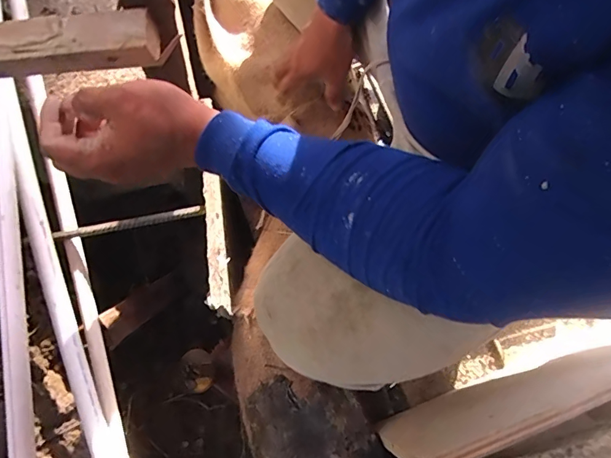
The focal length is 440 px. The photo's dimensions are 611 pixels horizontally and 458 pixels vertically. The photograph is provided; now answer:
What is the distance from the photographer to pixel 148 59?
1.428ft

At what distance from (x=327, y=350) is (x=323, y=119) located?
41.2cm

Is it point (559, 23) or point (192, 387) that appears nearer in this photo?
point (559, 23)

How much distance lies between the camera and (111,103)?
329 mm

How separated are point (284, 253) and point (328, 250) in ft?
0.332

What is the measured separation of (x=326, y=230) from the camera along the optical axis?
33.7cm

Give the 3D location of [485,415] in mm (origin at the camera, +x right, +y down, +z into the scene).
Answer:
(221, 230, 534)

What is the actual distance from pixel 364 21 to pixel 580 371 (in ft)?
1.682

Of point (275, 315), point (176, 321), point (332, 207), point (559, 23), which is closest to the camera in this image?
point (559, 23)

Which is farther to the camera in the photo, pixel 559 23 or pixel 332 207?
pixel 332 207

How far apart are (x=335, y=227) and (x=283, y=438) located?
39.5 centimetres

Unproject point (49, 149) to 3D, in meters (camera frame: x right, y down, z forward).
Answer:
(-0.199, -0.062, 0.338)

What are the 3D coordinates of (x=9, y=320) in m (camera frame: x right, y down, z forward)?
(-0.344, 0.107, 0.506)

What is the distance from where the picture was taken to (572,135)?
179mm

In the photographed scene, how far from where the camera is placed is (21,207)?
1.853 feet

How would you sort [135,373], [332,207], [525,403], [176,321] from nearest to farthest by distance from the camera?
[332,207]
[525,403]
[135,373]
[176,321]

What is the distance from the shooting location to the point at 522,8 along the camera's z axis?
18.8 centimetres

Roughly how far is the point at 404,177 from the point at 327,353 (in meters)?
0.180

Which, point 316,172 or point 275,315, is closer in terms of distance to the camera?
point 316,172

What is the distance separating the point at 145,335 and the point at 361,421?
42.1 cm

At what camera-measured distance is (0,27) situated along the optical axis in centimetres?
42.6

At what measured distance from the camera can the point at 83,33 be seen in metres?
0.415

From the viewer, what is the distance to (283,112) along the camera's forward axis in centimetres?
71.8
